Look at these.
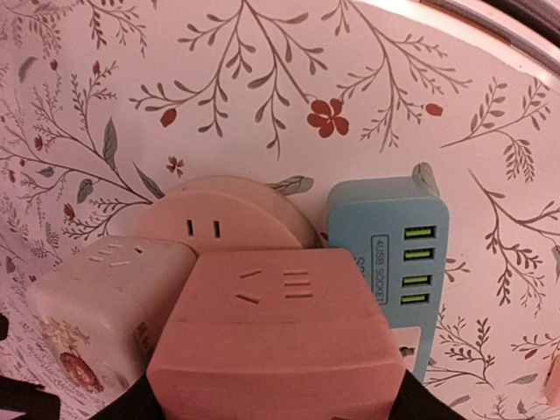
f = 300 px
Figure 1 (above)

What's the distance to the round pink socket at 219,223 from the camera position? 0.119 m
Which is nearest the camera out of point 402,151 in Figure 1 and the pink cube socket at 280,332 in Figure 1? the pink cube socket at 280,332 in Figure 1
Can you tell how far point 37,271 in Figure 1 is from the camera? 0.207 m
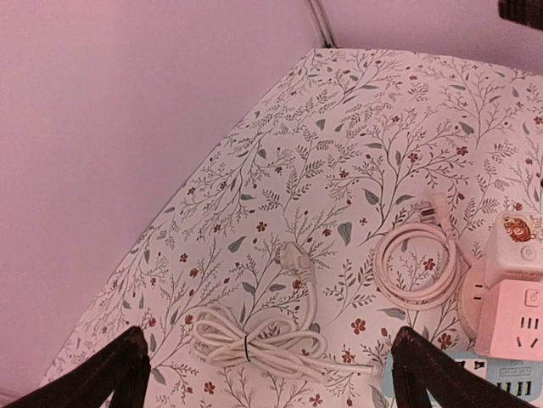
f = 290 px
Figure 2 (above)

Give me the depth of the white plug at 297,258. 0.333 m
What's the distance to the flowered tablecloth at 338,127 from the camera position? 0.475 m
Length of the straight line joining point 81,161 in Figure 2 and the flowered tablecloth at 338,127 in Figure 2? 0.441 m
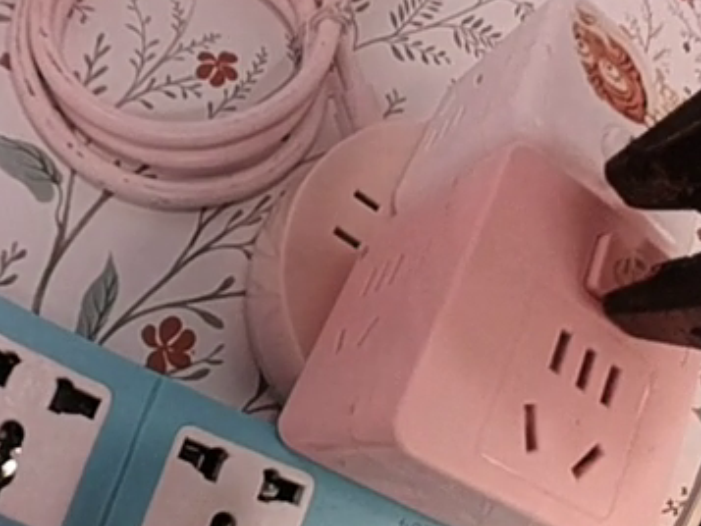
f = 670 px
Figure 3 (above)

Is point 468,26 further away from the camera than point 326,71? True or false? true
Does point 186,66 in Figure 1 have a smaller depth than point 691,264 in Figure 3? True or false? false
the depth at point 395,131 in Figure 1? 0.124 m
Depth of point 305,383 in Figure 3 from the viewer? 0.141 m
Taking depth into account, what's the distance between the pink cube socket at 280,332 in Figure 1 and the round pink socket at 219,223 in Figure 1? 0.062 m
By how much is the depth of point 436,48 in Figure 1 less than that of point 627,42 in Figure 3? 0.045 m
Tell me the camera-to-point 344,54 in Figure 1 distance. 0.118 m
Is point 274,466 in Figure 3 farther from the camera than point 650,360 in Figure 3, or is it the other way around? point 274,466 in Figure 3
